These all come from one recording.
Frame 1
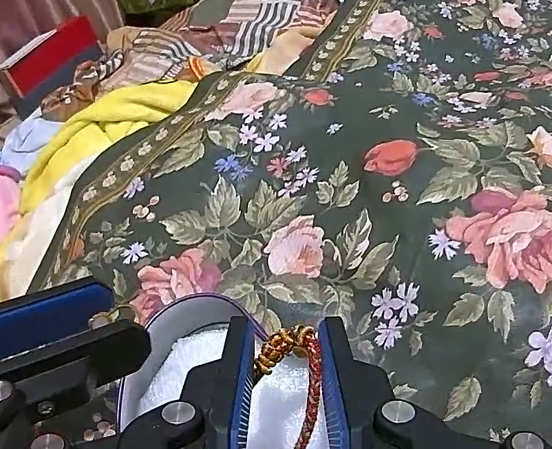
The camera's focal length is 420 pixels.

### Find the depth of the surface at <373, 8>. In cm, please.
46.5 cm from the camera.

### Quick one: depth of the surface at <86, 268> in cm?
The depth is 23.3 cm.

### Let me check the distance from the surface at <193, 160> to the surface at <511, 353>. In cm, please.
Roughly 21.3 cm in a straight line.

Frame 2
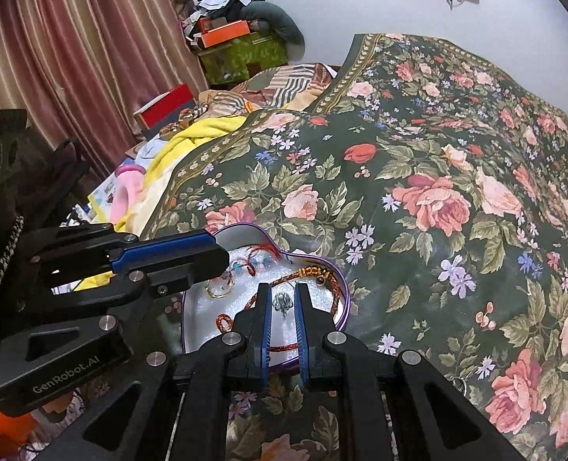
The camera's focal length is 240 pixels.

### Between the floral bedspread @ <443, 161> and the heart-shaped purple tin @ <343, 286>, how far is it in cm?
It's about 14.7 cm.

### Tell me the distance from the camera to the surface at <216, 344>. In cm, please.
About 7.4 cm from the camera.

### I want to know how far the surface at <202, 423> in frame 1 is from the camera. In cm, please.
That's 7.5 cm.

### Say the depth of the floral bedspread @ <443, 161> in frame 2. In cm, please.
It's 17.2 cm away.

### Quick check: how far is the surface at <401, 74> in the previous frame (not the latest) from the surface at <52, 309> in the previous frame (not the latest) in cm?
approx 38.7 cm

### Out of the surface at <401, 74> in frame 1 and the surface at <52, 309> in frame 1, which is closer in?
The surface at <52, 309> in frame 1, by the look of it.

